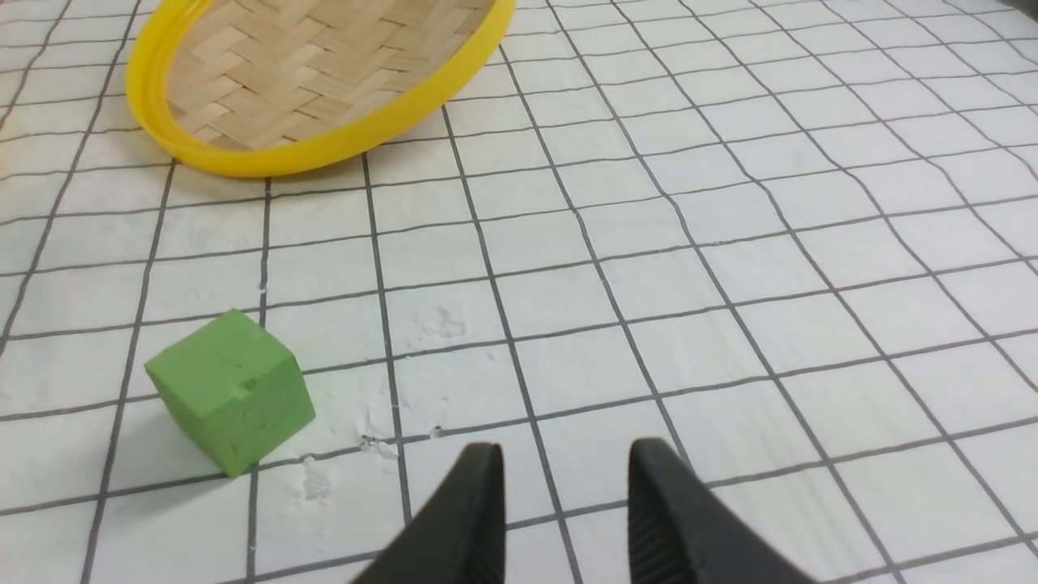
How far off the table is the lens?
8.4 inches

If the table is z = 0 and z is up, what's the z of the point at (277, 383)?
1.1 inches

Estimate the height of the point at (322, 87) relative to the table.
0.7 inches

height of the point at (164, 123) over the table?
0.6 inches

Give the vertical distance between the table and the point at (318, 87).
0.7 inches

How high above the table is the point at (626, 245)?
0.0 inches

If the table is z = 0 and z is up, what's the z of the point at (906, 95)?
0.0 inches

